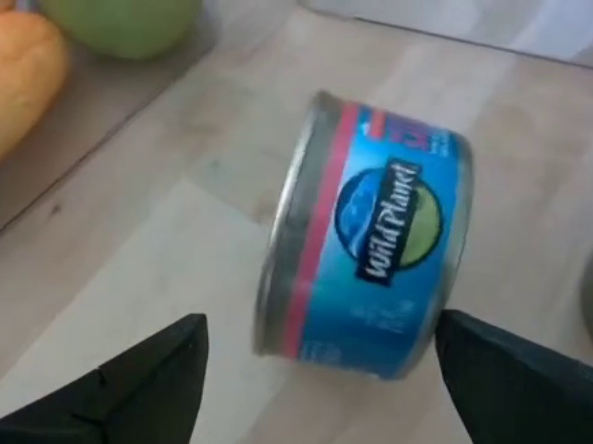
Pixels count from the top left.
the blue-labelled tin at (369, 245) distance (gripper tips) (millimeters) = 26
